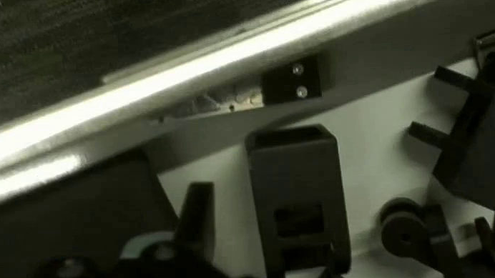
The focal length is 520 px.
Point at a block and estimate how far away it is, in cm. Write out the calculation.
Location: (300, 176)
Edges: (254, 208), (344, 196)
Apparent size = sqrt((344 - 254)^2 + (208 - 196)^2) = 91 px
True size ≈ 4.5 cm
Distance = focal length * true size / apparent size = 520 * 4.5 / 91 = 25.7 cm
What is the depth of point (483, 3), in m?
0.288
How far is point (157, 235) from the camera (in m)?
0.278
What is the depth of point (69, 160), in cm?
28.2
